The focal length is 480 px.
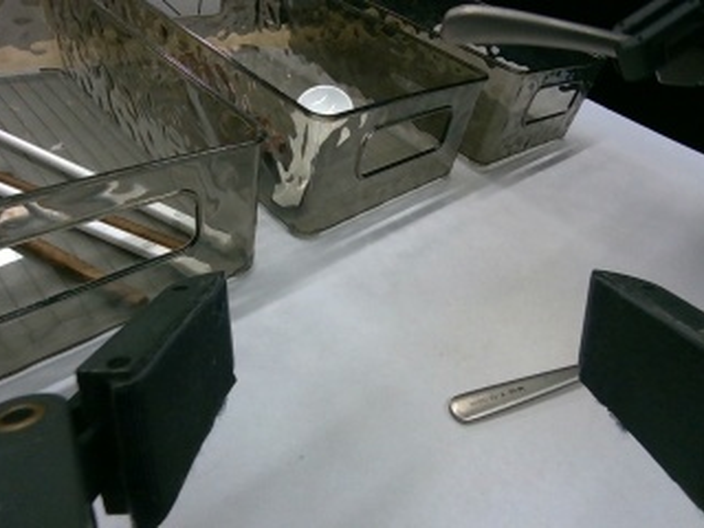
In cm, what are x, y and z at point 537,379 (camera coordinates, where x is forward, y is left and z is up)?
(22.8, -9.0, -5.6)

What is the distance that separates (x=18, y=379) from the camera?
18.4 centimetres

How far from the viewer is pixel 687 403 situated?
0.07 meters

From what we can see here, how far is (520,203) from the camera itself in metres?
0.35

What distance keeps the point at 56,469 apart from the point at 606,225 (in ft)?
1.23

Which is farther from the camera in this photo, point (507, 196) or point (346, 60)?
point (346, 60)

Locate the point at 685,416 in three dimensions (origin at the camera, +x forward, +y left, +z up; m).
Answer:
(0.074, -0.053, -0.025)

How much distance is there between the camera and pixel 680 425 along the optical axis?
0.07m

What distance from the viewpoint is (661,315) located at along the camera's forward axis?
79 millimetres

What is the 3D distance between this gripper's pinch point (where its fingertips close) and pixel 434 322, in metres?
0.14

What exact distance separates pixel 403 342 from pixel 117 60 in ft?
0.76

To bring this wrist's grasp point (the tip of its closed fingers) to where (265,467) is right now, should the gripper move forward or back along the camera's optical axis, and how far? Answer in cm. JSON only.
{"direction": "forward", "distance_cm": 6.3}

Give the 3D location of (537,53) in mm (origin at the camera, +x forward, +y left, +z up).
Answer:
(443, -176, 199)

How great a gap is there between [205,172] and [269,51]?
33.2 cm

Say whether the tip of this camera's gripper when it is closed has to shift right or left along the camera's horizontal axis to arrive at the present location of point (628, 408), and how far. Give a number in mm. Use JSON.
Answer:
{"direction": "right", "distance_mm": 38}

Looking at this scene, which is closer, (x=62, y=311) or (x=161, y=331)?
(x=161, y=331)

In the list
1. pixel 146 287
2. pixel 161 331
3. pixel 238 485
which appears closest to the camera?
pixel 161 331

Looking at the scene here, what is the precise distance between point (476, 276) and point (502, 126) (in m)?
0.14

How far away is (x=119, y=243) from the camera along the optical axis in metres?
0.23

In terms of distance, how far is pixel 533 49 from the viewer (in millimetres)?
445

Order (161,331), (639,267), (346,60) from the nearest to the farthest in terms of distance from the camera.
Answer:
(161,331) → (639,267) → (346,60)

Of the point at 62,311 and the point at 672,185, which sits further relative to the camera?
the point at 672,185

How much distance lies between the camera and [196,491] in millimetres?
166

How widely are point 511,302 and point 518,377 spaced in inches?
2.06

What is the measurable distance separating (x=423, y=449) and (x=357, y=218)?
0.492 ft

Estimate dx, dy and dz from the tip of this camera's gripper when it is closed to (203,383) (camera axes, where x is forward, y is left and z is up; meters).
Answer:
(-0.030, 0.039, -0.013)

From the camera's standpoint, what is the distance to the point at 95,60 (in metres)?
0.31
